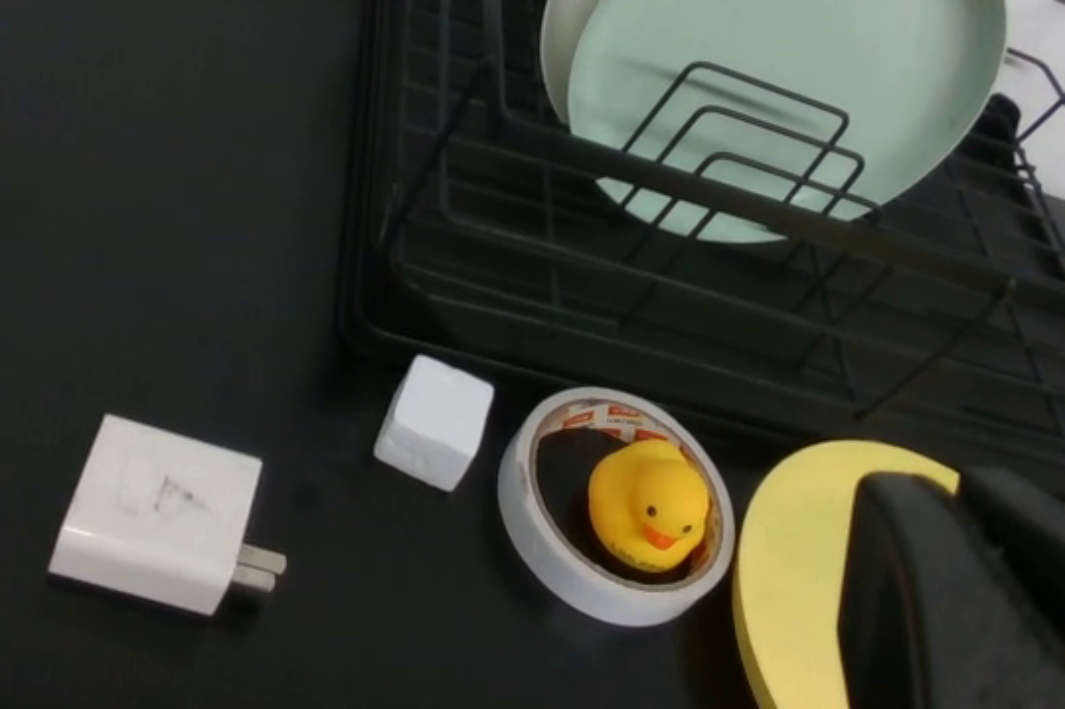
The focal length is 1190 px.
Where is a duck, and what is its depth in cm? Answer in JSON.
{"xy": [647, 492], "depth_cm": 44.5}
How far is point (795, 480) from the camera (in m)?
0.509
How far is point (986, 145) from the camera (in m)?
0.765
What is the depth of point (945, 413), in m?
0.560
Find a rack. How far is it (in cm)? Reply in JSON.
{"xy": [931, 324], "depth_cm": 61.2}
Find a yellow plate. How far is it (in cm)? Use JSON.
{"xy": [791, 565], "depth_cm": 48.7}
